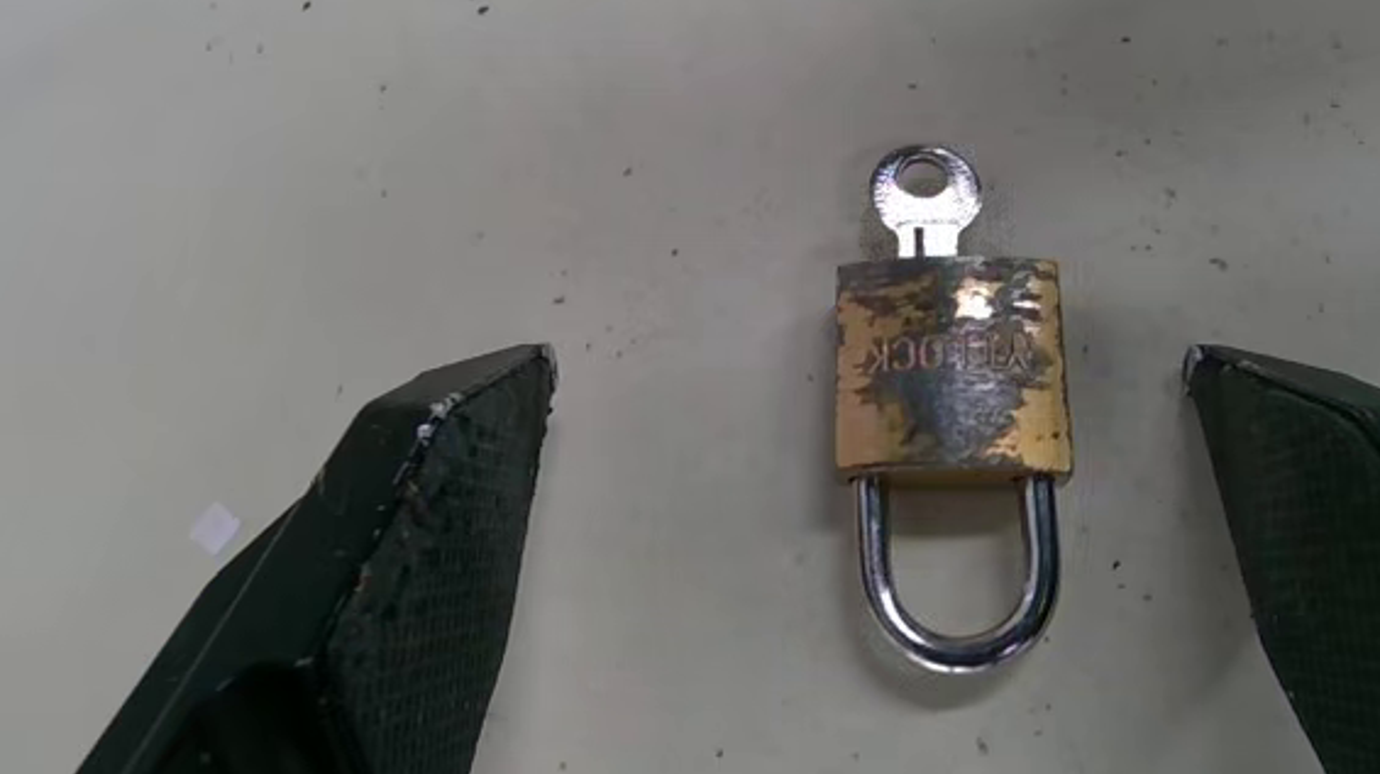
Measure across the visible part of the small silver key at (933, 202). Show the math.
Physical size ≈ 1.2 cm
Edges: (873, 202), (980, 202)
Size in the image = 980 − 873 = 107 px
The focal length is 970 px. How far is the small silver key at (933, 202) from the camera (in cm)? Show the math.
Depth = focal length × physical size ÷ size in the image = 970 × 1.2 ÷ 107 = 10.9 cm
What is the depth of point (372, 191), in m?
0.13
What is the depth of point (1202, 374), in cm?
10.0
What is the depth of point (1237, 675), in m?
0.09
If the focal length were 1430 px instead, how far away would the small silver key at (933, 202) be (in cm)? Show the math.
Depth = focal length × physical size ÷ size in the image = 1430 × 1.2 ÷ 107 = 16.0 cm
